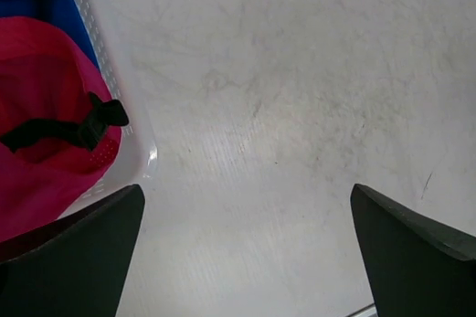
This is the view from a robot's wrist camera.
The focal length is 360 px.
If the left and right halves of the photo were swapped, would the blue hat at 69,9 end up in the right half?
=> yes
If the black buckled strap at 63,131 were pushed directly away from the centre of the photo, which way would it move in the image, right or left?
=> left
